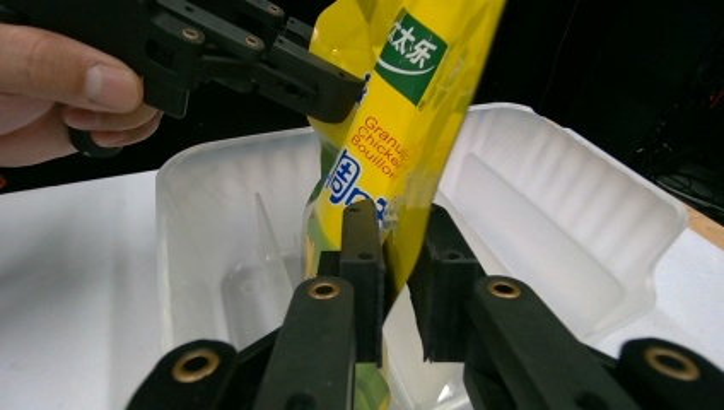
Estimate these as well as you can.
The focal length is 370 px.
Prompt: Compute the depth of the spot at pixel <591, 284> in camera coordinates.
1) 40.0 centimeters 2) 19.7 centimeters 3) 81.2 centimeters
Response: 2)

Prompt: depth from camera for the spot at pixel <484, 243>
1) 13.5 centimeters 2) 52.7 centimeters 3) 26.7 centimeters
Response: 3)

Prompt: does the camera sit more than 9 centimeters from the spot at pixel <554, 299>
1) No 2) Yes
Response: 2)

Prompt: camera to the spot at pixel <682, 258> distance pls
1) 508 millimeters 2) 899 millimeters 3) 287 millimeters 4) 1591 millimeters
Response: 3)

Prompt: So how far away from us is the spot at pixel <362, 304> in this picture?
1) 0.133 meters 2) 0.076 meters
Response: 2)

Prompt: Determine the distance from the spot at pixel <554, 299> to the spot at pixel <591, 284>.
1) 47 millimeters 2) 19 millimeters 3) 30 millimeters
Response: 3)

